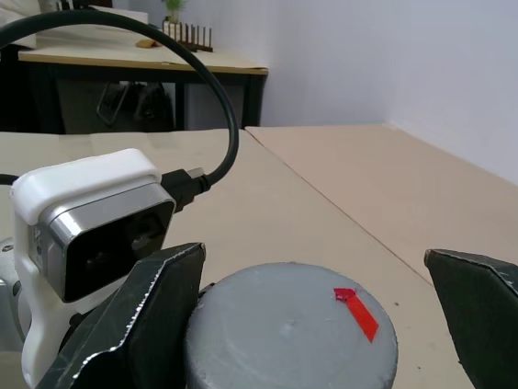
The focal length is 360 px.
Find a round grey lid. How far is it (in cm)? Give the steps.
Pixel: (272, 337)
Edge pixels: (191, 317), (396, 365)
Size in the image = √((396 - 191)² + (365 - 317)²) = 211 px
True size ≈ 4.5 cm
Depth = focal length × true size / size in the image = 360 × 4.5 / 211 = 7.7 cm
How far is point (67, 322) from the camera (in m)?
0.15
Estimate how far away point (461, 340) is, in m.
0.08
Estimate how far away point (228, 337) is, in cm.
7.2
